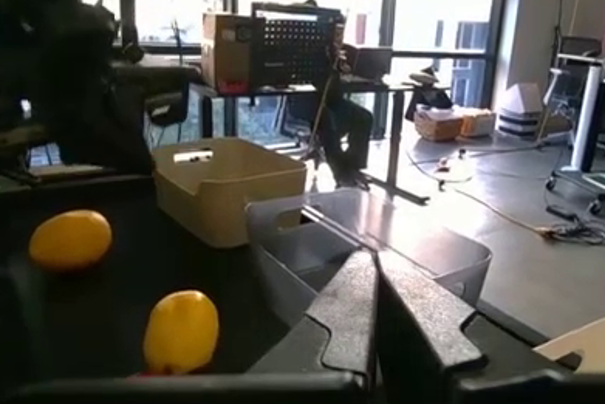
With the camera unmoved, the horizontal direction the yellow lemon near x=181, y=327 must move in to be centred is right.
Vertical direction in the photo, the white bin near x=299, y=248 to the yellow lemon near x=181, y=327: down.
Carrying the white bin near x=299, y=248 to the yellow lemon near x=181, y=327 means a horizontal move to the left in the frame.
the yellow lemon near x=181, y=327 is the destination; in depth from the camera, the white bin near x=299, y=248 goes closer
